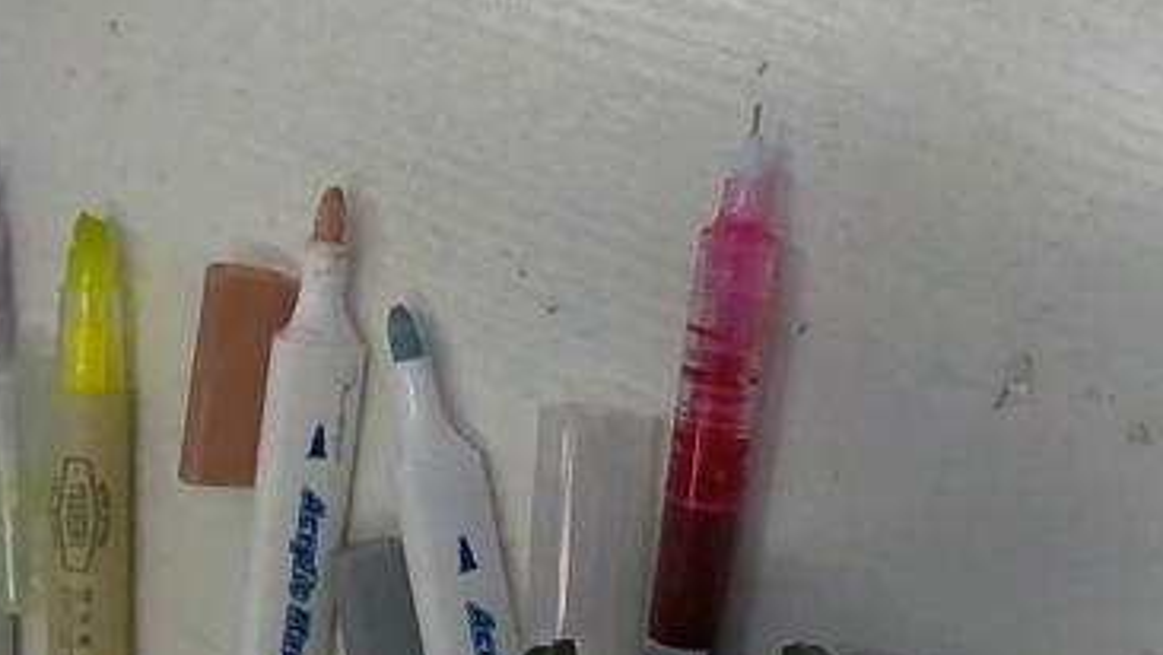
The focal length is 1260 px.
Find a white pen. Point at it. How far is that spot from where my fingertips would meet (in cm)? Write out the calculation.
Where the fingertips would meet: pixel (674, 616), depth ~ 14.9 cm
White pen: pixel (319, 351), depth ~ 16.7 cm
Forward = object depth - fingertip depth = 16.7 - 14.9 = 1.8 cm
Right of the fingertips ~ -4.8 cm
Down from the fingertips ~ -3.3 cm
Distance = sqrt(forward**2 + right**2 + down**2) = sqrt(1.8**2 + (-4.8)**2 + (-3.3)**2) = 6.1 cm
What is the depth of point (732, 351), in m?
0.149
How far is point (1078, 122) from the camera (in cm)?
13.8
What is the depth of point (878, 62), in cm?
14.4
